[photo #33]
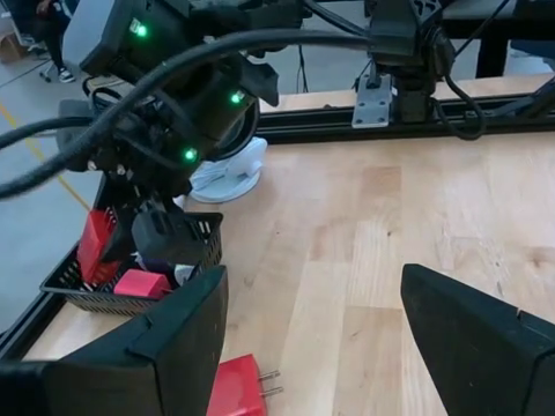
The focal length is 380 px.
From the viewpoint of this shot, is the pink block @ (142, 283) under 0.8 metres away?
yep
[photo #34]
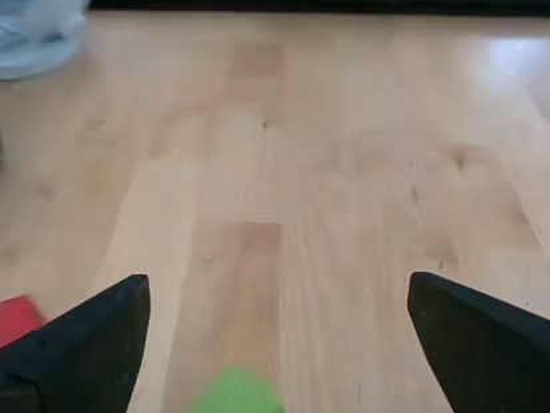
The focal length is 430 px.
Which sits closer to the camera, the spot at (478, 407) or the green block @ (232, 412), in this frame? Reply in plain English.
The spot at (478, 407) is closer.
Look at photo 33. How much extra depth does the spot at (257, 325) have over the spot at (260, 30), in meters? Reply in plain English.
The gap is 0.092 metres.
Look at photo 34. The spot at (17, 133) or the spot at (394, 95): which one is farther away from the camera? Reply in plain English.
The spot at (394, 95) is farther.
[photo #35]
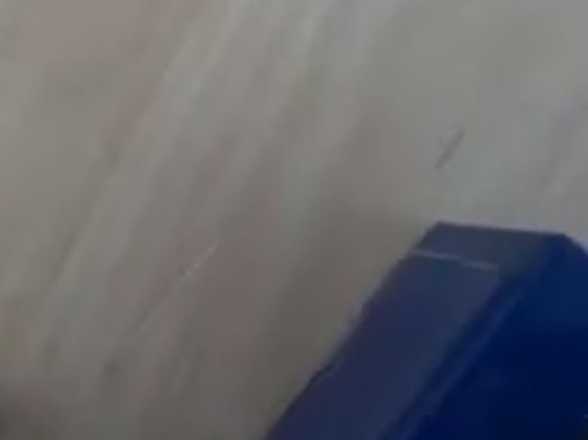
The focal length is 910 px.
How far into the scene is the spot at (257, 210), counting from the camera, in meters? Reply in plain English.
Depth: 0.106 metres.
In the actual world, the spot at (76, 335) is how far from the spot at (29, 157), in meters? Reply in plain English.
The distance is about 0.022 metres.
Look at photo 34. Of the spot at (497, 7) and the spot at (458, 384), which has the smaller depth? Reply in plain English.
The spot at (458, 384) is closest.
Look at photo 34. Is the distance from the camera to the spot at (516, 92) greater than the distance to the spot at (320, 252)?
yep
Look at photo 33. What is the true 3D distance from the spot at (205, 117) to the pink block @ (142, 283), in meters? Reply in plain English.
Around 0.171 metres, point to point.
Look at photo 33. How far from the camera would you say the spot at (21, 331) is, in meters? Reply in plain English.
It's 0.361 metres away.
